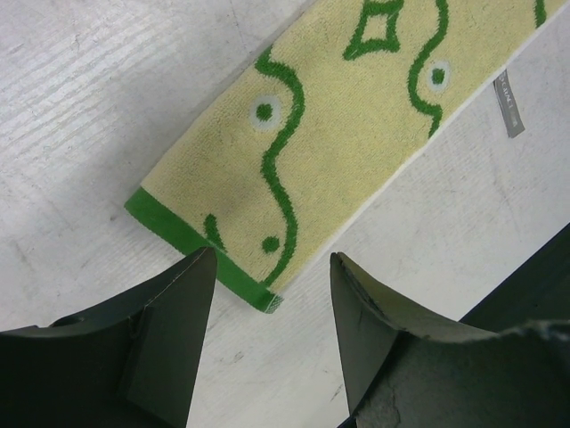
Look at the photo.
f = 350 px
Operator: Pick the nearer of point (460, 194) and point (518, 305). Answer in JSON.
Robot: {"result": "point (460, 194)"}
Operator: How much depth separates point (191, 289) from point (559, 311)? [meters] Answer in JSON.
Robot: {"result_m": 0.280}
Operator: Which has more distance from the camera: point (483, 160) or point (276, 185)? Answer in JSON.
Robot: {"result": "point (483, 160)"}
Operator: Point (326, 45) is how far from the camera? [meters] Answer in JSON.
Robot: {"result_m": 0.197}
